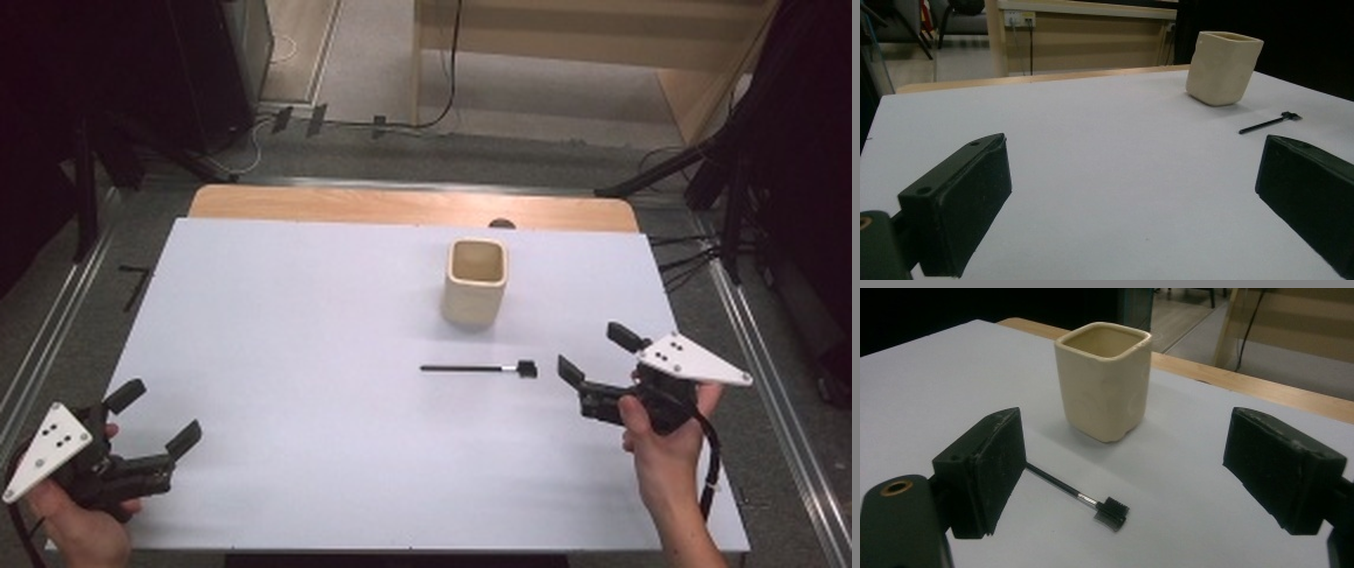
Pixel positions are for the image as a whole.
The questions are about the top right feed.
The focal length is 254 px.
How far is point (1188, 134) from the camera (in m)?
0.338
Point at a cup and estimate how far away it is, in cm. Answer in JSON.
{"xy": [1222, 68], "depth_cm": 39.2}
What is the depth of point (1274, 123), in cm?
39.4
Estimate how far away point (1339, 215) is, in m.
0.067
